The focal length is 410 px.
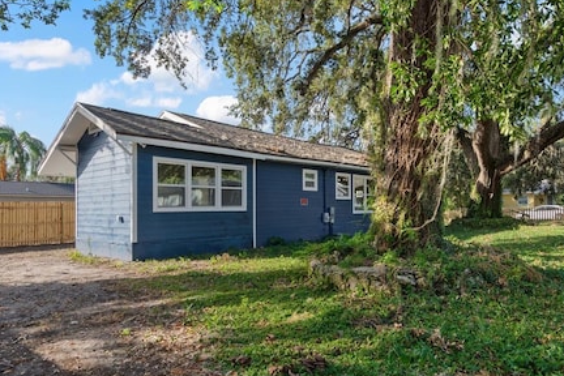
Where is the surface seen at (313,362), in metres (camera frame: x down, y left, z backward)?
(1.36, -0.25, -3.09)

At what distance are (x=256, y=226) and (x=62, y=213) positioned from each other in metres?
7.84

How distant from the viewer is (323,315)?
4.38 m

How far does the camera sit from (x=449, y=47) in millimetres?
4934

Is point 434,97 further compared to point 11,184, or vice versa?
point 11,184

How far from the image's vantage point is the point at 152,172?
9551mm

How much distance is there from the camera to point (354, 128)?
11.8 m

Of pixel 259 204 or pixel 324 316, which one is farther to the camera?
pixel 259 204

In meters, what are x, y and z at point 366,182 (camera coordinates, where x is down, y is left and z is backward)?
(-0.20, -3.14, -14.85)

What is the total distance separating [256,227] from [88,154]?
4699mm

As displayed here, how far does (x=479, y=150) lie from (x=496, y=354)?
47.1 ft

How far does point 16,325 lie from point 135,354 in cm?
201

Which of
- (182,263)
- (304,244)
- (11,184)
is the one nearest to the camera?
(182,263)

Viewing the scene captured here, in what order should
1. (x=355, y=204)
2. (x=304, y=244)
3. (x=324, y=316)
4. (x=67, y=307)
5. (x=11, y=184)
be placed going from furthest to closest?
(x=11, y=184) > (x=355, y=204) > (x=304, y=244) > (x=67, y=307) > (x=324, y=316)

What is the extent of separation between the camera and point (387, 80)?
6112 mm

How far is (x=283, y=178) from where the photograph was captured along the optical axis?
1239 cm

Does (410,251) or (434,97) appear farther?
(410,251)

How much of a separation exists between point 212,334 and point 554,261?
266 inches

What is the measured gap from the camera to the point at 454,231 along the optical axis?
1498 cm

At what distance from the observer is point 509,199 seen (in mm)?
42196

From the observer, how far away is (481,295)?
4.64m

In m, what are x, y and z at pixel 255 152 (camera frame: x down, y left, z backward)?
(-0.94, 0.67, -11.25)

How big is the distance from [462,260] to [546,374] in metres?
2.74
